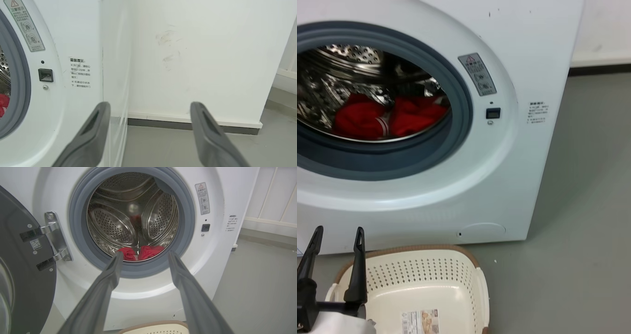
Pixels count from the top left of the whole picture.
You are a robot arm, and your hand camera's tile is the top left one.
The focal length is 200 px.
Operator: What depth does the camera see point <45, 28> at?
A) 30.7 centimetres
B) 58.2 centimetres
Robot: A) 30.7 centimetres
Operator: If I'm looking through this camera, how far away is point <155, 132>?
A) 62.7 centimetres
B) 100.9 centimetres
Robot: B) 100.9 centimetres
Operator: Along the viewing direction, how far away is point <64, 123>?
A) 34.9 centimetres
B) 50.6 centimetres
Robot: A) 34.9 centimetres
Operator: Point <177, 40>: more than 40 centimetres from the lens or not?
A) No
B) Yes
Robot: B) Yes
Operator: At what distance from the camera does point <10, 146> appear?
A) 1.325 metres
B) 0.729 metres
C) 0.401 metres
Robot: C) 0.401 metres
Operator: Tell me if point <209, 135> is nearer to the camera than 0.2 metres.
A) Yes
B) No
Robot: A) Yes
